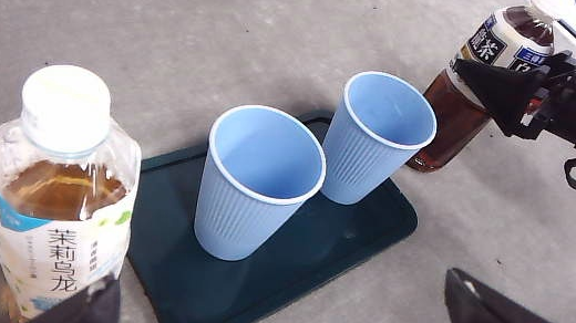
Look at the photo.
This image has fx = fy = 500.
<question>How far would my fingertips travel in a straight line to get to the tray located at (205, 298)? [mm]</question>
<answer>around 271 millimeters</answer>
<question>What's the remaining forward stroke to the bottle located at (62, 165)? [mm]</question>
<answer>around 81 millimeters</answer>
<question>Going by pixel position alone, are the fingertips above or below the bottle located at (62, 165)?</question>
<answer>below</answer>
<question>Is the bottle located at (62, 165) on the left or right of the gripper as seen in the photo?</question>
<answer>left</answer>
